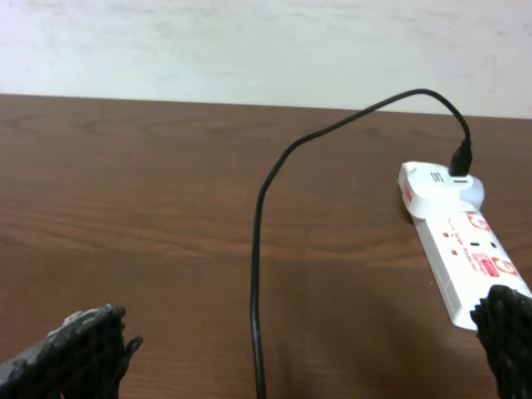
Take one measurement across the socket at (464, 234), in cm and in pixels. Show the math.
True span ≈ 6.1 cm
Opposite edges: (426, 252), (487, 224)
Span in pixels = sqrt((487 - 426)^2 + (252 - 224)^2) = 67 px
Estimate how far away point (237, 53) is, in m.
0.55
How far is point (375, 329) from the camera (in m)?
0.27
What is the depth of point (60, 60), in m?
0.57
